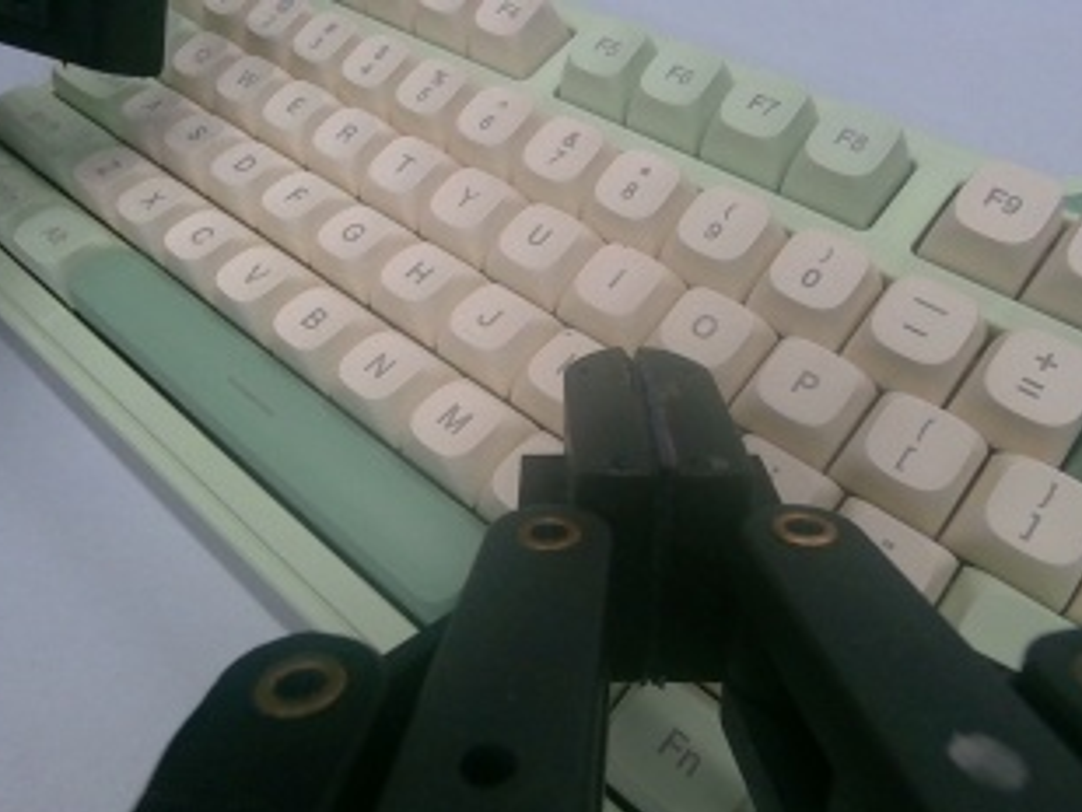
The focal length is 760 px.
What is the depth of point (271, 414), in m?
0.13
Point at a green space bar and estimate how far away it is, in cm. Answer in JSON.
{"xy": [369, 502], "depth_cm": 12.4}
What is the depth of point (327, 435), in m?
0.13
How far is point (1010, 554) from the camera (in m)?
0.10
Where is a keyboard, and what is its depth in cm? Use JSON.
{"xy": [306, 239], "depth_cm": 15.5}
